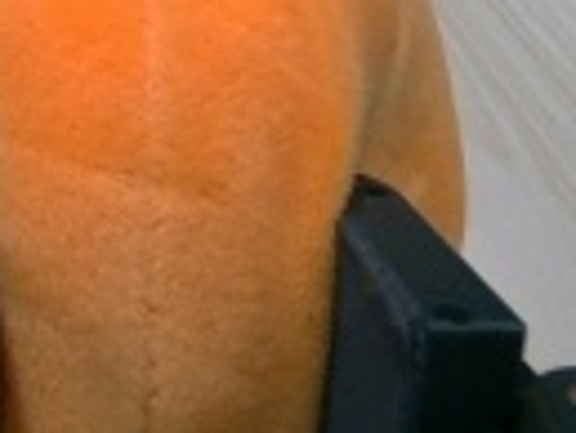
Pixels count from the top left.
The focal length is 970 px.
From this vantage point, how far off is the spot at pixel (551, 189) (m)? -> 0.255 m.
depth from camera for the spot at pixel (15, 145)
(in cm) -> 8.0 cm.
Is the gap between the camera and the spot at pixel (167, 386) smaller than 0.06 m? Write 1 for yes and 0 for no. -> 0
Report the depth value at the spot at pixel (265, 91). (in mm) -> 84 mm.
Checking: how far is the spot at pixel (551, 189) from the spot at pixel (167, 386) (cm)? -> 18.7 cm.
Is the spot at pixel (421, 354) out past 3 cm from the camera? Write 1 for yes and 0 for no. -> 1
